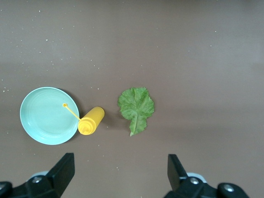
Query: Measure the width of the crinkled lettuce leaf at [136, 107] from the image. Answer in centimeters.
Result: 11.1 cm or so.
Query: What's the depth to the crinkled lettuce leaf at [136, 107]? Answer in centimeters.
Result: Roughly 53.6 cm.
